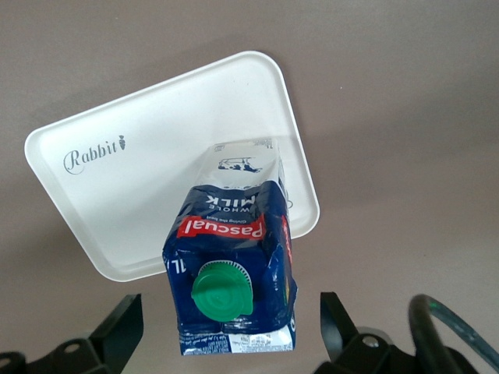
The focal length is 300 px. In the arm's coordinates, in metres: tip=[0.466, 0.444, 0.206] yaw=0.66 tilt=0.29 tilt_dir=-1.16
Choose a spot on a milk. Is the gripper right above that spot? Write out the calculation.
Milk: at (233, 266)
Going straight down, the gripper lands at: (231, 297)
Error right in the image ≈ 0.001 m
Error up in the image ≈ 0.017 m
Image right, in the arm's axes = (cos(yaw), sin(yaw)) = (cos(0.66), sin(0.66)) = (0.790, 0.613)
Image up, in the arm's axes = (-sin(yaw), cos(yaw)) = (-0.613, 0.790)
Move = error right × image right + error up × image up = 0.001 × (0.790, 0.613) + 0.017 × (-0.613, 0.790) = (-0.010, 0.014) m
Target = tip + move = (0.466, 0.444) + (-0.010, 0.014) = (0.456, 0.458) m
Length of the move = √((-0.010)² + 0.014²) = 0.017 m
Lined up (within 0.02 m)? 0.017 < 0.02, so yes
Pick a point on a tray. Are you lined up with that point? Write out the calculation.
Tray: at (132, 195)
Going straight down, the gripper lands at: (231, 297)
Error right in the image ≈ -0.148 m
Error up in the image ≈ -0.031 m (measured parallel to the ground, though from here the point appears above the landing spot)
Image right, in the arm's axes = (cos(yaw), sin(yaw)) = (cos(0.66), sin(0.66)) = (0.790, 0.613)
Image up, in the arm's axes = (-sin(yaw), cos(yaw)) = (-0.613, 0.790)
Move = error right × image right + error up × image up = -0.148 × (0.790, 0.613) + (-0.031) × (-0.613, 0.790) = (-0.098, -0.115) m
Target = tip + move = (0.466, 0.444) + (-0.098, -0.115) = (0.368, 0.329) m
Length of the move = √((-0.098)² + (-0.115)²) = 0.151 m
Lined up (within 0.02 m)? 0.151 ≥ 0.02, so no
